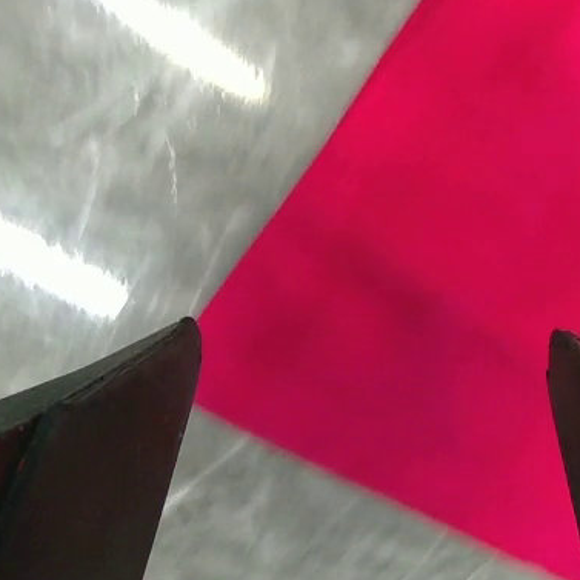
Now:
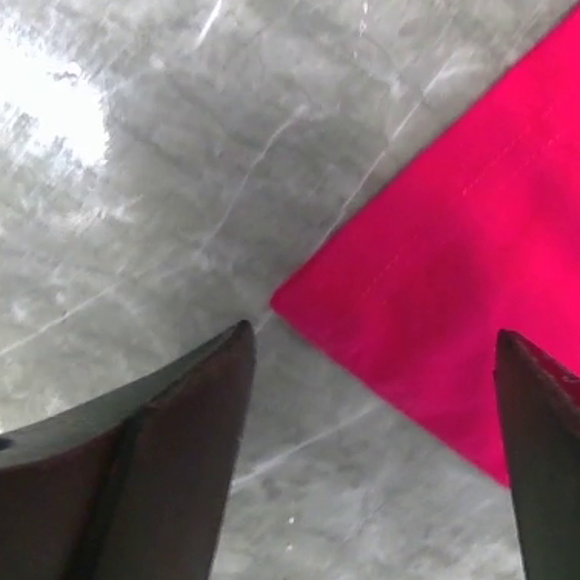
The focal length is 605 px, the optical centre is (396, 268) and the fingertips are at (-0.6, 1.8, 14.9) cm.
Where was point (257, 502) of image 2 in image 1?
[176, 525]
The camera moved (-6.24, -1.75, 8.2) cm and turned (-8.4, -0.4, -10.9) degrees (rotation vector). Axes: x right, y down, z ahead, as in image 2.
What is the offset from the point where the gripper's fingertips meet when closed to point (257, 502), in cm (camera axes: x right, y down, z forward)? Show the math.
In image 1: (176, 525)
Lens distortion: small
Without the rotation = (176, 525) rotated by (8.4, 0.4, 10.9) degrees = (156, 383)
Disparity in y = 383 - 502 = -119 px
Pixels from centre = 383 - 268 = 115 px
Depth = (focal length * move down - pixels from centre * move ahead) / disparity = (605 * (-1.75) - 115 * 8.2) / (-119) = (-1058.75 - 943) / (-119) = -2001.75 / (-119) = 16.8 cm
Right of the camera = (x - centre x) * depth / focal length = (257 - 396) * 16.8 / 605 = -3.9 cm
Down from the camera = (y - centre y) * depth / focal length = (502 - 268) * 16.8 / 605 = 6.5 cm
Offset = (right, down, depth) - fingertips = (-3.9, 6.5, 16.8) - (-0.6, 1.8, 14.9) = (-3.3, 4.7, 1.9) cm
If I closed now, would that point be between the fingertips? no
